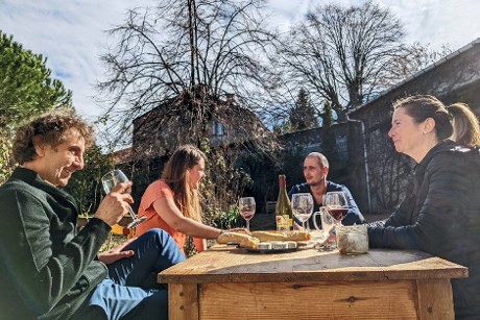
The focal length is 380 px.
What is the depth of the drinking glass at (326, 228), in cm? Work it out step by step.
Edge pixels: (323, 206), (327, 250)
Actual size ~ 22.8 cm
Size in pixels = sqrt((327 - 323)**2 + (250 - 206)**2) = 44 px
Depth = focal length * actual size / size in pixels = 380 * 22.8 / 44 = 196.9 cm
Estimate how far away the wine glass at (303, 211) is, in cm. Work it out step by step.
Edge pixels: (300, 193), (304, 230)
Actual size ~ 22.2 cm
Size in pixels = sqrt((304 - 300)**2 + (230 - 193)**2) = 37 px
Depth = focal length * actual size / size in pixels = 380 * 22.2 / 37 = 228.0 cm
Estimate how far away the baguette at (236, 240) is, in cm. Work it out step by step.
Edge pixels: (218, 235), (259, 243)
Actual size ~ 21.3 cm
Size in pixels = sqrt((259 - 218)**2 + (243 - 235)**2) = 42 px
Depth = focal length * actual size / size in pixels = 380 * 21.3 / 42 = 192.7 cm
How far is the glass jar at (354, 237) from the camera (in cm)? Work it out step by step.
Edge pixels: (337, 239), (368, 239)
Actual size ~ 12.7 cm
Size in pixels = 368 - 337 = 31 px
Depth = focal length * actual size / size in pixels = 380 * 12.7 / 31 = 155.7 cm
